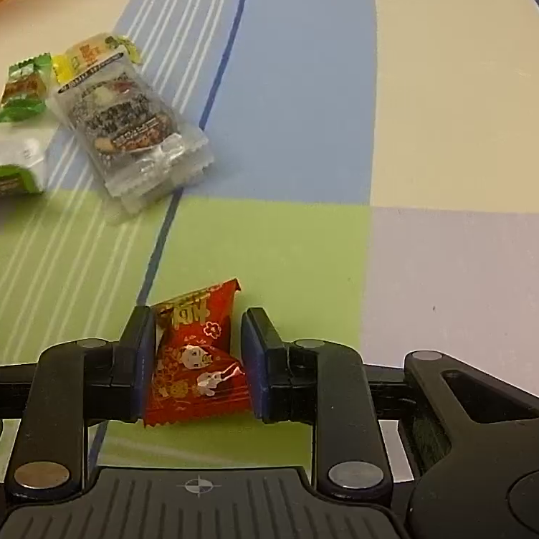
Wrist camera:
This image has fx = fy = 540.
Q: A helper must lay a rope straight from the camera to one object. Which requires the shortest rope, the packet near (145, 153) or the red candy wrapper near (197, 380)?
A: the red candy wrapper
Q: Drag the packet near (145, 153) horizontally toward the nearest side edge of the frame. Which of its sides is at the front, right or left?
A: left
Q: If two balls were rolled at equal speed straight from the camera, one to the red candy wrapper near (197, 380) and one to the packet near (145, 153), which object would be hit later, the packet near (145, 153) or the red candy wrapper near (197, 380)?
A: the packet
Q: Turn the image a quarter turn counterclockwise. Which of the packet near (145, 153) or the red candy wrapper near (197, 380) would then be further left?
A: the packet
